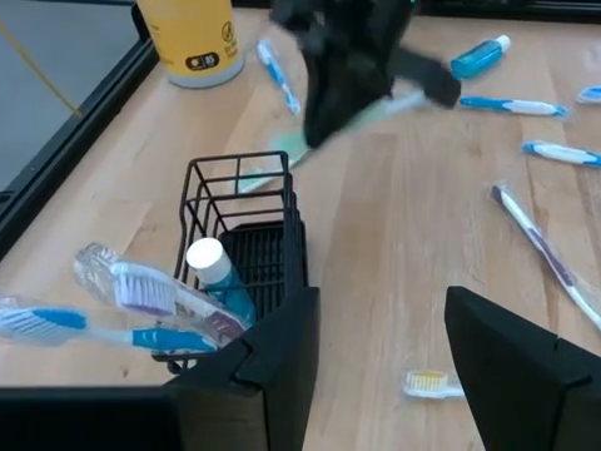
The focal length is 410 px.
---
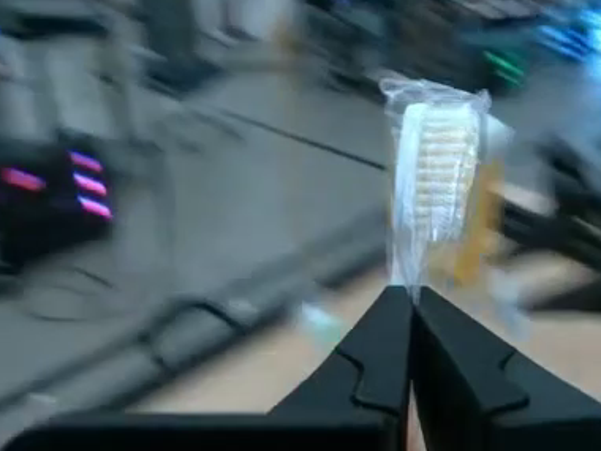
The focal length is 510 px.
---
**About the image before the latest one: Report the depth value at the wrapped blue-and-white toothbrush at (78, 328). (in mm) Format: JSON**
{"result_mm": 166}

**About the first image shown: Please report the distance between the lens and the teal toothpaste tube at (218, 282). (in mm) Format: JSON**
{"result_mm": 264}

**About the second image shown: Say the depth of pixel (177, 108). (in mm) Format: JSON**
{"result_mm": 4266}

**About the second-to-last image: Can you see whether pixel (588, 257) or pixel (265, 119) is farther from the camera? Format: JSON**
{"result": "pixel (265, 119)"}

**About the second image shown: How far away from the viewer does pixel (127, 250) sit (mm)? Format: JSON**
{"result_mm": 2479}

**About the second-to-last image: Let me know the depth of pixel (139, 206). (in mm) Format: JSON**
{"result_mm": 428}

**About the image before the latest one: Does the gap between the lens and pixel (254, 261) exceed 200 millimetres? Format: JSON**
{"result": true}

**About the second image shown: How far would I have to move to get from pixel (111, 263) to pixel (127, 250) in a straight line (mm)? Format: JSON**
{"result_mm": 115}

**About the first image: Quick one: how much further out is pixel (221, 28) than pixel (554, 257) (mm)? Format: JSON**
{"result_mm": 173}

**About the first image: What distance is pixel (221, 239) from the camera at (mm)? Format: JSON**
{"result_mm": 378}

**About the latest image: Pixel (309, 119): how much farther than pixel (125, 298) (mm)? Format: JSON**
{"result_mm": 2160}

